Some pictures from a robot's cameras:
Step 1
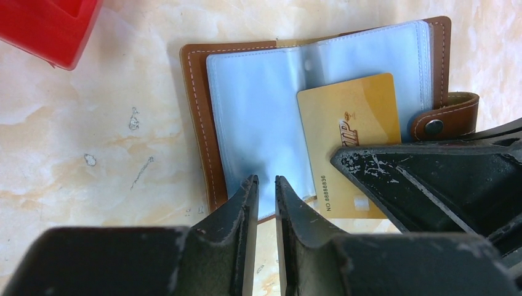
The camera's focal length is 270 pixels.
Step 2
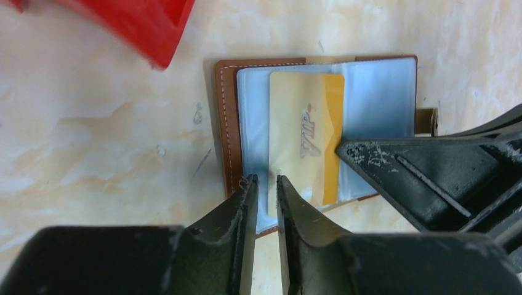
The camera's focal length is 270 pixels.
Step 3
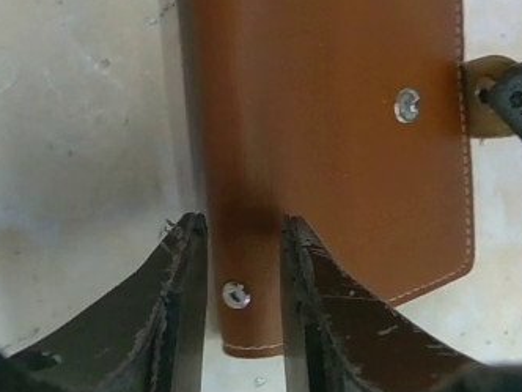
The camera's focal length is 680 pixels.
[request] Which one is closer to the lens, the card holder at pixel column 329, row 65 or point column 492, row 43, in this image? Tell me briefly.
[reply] Should be the card holder at pixel column 329, row 65.
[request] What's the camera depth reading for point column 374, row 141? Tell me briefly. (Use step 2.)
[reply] Close to 162 millimeters.
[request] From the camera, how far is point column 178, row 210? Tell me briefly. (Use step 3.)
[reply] That's 160 millimeters.
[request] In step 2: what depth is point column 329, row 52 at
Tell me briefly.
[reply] Estimated at 173 millimeters.
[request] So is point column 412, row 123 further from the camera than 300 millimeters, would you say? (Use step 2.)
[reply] nope
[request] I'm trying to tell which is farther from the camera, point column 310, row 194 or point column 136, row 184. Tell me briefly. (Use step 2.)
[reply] It would be point column 310, row 194.
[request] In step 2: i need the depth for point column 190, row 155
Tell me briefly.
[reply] The camera is 138 millimeters from point column 190, row 155.
